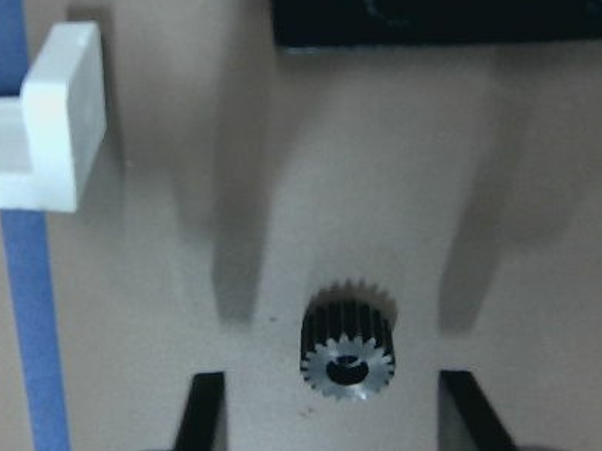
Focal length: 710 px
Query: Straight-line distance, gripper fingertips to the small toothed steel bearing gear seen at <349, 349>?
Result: ~0.7 inches
